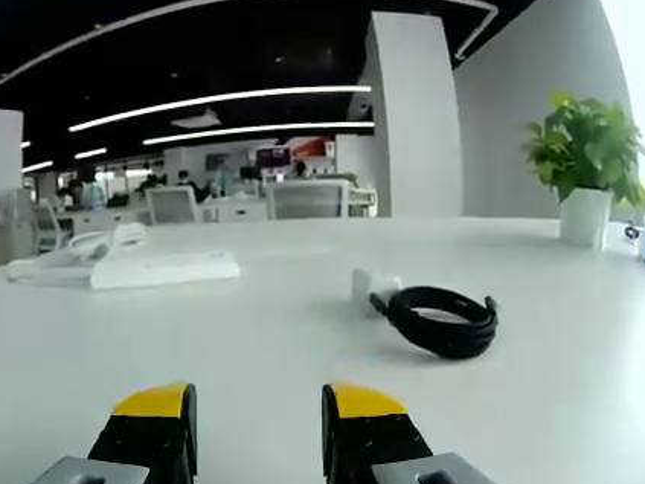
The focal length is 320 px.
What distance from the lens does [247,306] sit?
14.14 inches

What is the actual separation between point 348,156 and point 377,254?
476.2 centimetres

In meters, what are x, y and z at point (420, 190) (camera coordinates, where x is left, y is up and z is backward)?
(-1.000, 0.516, -3.150)

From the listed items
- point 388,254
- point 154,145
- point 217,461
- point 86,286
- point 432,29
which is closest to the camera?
point 217,461

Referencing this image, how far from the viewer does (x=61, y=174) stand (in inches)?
157.45

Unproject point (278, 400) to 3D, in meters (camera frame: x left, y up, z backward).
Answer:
(0.023, -0.095, -0.177)

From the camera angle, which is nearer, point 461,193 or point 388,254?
point 388,254

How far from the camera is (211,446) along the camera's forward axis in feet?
0.42

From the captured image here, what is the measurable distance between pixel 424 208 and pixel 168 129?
3984 millimetres

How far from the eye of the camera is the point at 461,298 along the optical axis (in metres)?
0.28

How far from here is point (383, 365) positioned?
0.734 ft

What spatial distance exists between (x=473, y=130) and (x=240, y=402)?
12.758 ft

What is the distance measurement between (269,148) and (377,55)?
8.305 feet

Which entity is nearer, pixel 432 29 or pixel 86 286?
pixel 86 286

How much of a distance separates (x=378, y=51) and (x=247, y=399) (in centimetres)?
353.5

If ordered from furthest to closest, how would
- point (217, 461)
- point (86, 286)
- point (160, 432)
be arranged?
point (86, 286)
point (217, 461)
point (160, 432)

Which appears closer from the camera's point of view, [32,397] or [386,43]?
[32,397]

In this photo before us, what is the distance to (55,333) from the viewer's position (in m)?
0.23

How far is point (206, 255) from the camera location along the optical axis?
431 millimetres

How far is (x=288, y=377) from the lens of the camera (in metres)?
0.20

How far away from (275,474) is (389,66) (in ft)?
11.55

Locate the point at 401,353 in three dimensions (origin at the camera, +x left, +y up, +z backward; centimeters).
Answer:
(-6.6, -8.7, -24.2)

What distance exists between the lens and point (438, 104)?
3.04m
